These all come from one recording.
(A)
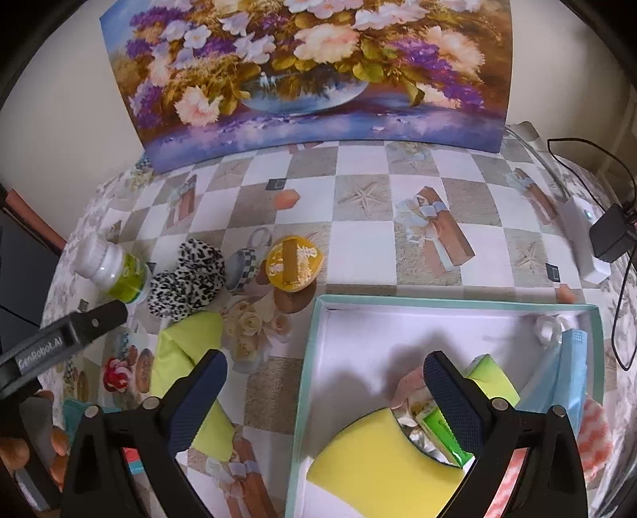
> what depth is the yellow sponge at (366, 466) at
Approx. 11.7cm.
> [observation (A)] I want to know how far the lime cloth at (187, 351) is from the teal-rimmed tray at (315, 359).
Approx. 12.6cm.
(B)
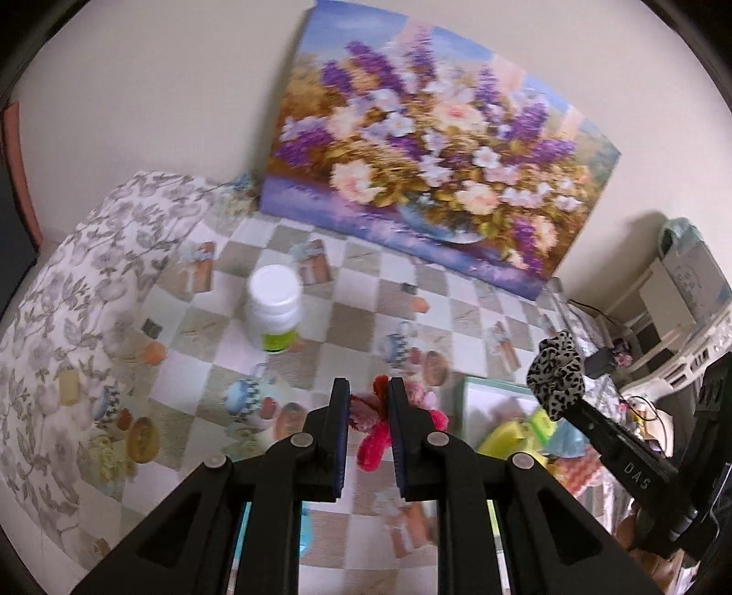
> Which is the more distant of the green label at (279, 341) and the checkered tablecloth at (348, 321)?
The checkered tablecloth.
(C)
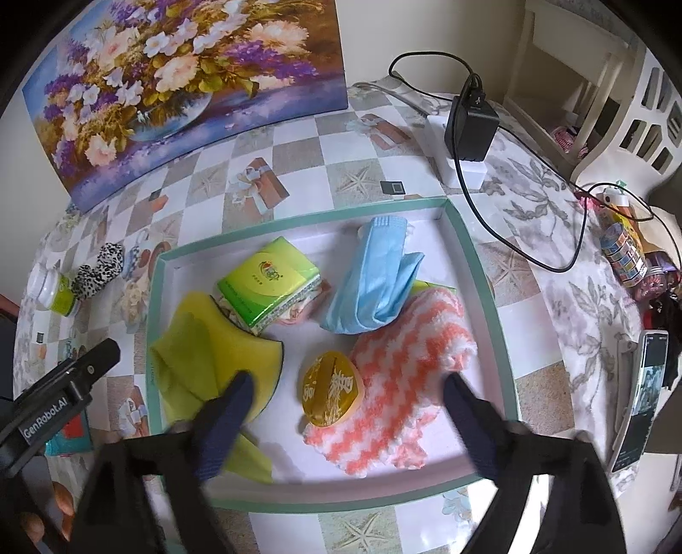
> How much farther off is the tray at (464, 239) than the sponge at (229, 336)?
Approx. 3.7cm.
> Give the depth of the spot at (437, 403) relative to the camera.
Approx. 12.7cm.
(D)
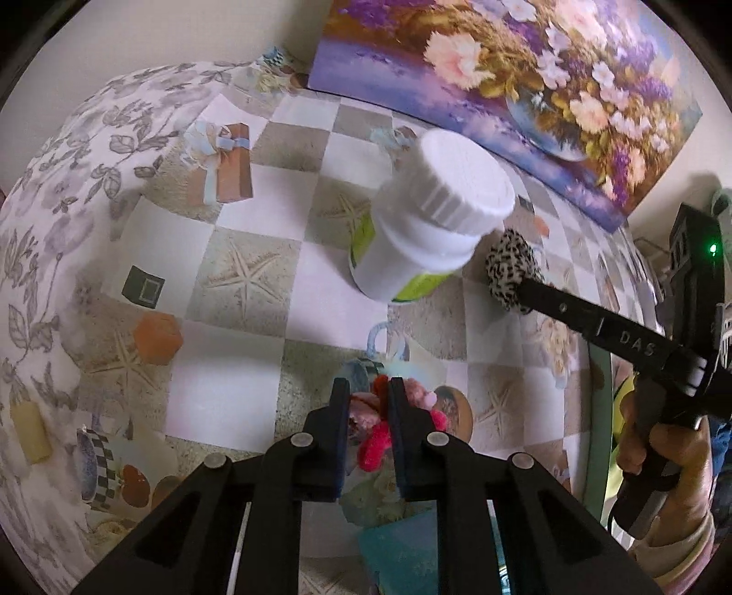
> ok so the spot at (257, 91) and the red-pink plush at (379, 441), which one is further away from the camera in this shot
The spot at (257, 91).
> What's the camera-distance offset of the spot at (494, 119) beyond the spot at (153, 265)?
Approx. 13.2cm.
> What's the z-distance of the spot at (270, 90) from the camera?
Approx. 22.3cm.
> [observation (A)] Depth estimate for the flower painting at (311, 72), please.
Approx. 22.3cm.
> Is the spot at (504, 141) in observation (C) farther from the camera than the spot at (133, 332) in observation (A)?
Yes.
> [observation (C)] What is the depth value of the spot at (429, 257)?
Approx. 22.7cm.
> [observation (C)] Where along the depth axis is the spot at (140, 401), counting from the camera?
Approx. 19.9cm.
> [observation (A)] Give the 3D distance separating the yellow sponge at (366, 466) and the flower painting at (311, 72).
Approx. 39.1cm.
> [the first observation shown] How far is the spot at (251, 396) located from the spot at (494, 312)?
Approx. 22.4cm.
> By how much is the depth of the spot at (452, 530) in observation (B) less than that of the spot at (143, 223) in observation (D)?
8.8cm.
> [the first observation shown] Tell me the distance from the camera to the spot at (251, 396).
Approx. 19.0cm.
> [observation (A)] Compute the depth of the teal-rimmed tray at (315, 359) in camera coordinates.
Approx. 18.3cm.
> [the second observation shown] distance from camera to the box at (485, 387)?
Approx. 36.5cm.
